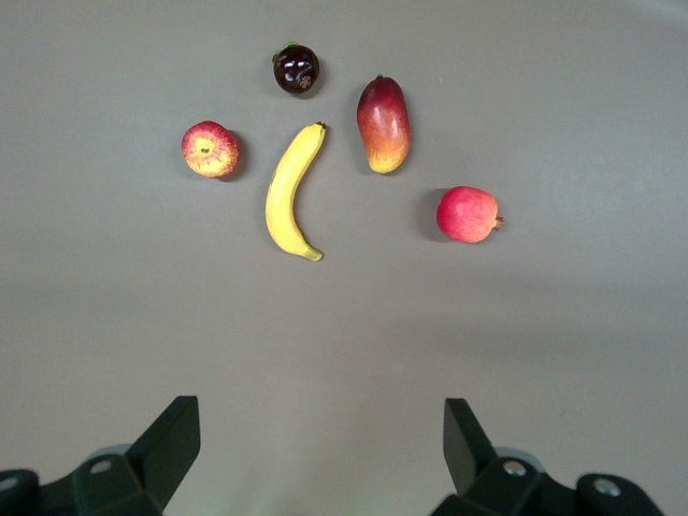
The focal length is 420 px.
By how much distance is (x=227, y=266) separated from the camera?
0.625 m

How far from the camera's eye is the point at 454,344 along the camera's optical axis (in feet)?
2.039

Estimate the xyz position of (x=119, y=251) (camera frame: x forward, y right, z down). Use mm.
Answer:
(630, -346, -18)

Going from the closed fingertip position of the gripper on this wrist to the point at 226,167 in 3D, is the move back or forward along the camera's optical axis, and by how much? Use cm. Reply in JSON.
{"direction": "forward", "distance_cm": 38.7}

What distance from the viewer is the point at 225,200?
611mm

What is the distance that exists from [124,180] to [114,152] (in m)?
0.042

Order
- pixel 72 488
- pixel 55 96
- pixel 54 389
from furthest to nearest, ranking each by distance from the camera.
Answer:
1. pixel 54 389
2. pixel 55 96
3. pixel 72 488

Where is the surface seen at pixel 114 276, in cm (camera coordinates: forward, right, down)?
(63.7, -35.8, 2.2)

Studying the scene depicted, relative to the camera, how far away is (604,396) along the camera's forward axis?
0.619m

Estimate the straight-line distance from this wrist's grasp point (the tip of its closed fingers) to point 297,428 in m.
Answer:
0.535

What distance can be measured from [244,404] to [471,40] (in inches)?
24.70

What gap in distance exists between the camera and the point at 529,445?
2.091 ft

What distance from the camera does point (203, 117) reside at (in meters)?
0.596

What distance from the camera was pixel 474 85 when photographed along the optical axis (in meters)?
0.568

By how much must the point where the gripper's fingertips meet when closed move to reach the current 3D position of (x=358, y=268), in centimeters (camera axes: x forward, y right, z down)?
(45.0, 2.7, -5.4)

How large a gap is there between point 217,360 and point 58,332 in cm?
26.0

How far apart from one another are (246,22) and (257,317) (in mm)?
422

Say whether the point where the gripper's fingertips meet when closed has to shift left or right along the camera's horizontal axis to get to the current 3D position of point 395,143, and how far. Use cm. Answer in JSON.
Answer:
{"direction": "right", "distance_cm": 7.2}

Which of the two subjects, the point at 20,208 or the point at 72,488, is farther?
the point at 20,208

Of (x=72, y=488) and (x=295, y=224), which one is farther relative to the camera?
(x=295, y=224)

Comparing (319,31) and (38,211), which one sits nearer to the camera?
(319,31)

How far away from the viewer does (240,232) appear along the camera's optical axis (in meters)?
0.617

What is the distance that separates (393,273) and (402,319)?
71 mm

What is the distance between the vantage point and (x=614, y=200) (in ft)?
1.897

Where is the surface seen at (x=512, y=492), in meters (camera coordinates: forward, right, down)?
(0.095, 0.038, 0.053)

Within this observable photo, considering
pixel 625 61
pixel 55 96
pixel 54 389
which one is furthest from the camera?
pixel 54 389

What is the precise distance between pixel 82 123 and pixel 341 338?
497mm
